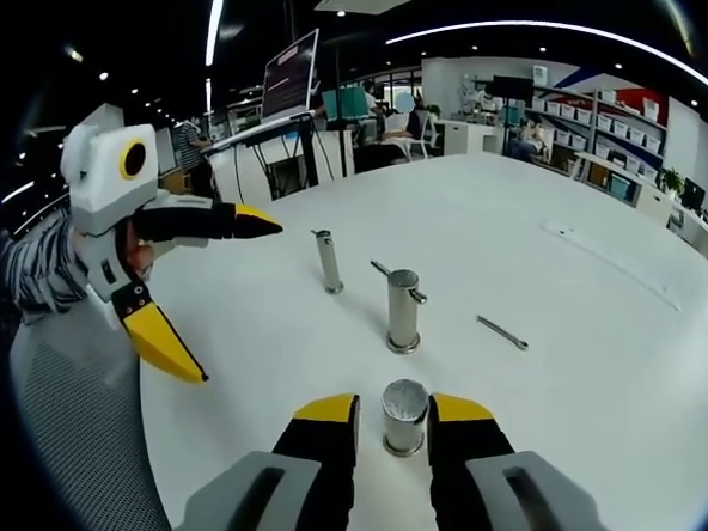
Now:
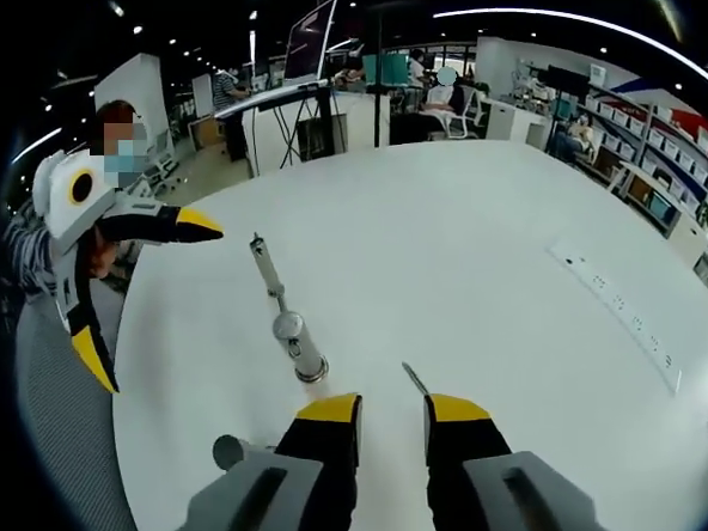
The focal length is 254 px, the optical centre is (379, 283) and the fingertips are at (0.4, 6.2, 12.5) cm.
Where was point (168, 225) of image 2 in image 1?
[224, 218]
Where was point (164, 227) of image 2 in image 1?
[219, 221]
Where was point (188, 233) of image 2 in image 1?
[245, 228]
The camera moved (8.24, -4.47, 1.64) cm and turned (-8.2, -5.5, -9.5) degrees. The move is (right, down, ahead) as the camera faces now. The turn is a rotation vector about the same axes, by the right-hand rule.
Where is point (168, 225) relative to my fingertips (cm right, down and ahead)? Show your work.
In image 1: (224, 218)
Lens distortion: too large to triangulate
Depth by eye: about 15.5 cm
Right of the camera: about -17.9 cm
Down from the camera: about -5.0 cm
From the fingertips = (right, down, depth) - fingertips = (-17.9, -5.0, 15.5) - (0.4, 6.2, 12.5) = (-18.3, -11.2, 3.0) cm
If I closed now, would that point be between the fingertips? no
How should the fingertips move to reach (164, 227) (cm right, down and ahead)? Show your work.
In image 1: (219, 221)
Lens distortion: too large to triangulate
Depth by eye: about 15.4 cm
Right of the camera: about -18.3 cm
Down from the camera: about -4.8 cm
From the fingertips = (right, down, depth) - fingertips = (-18.3, -4.8, 15.4) - (0.4, 6.2, 12.5) = (-18.7, -11.0, 2.9) cm
If I closed now, would that point be between the fingertips? no
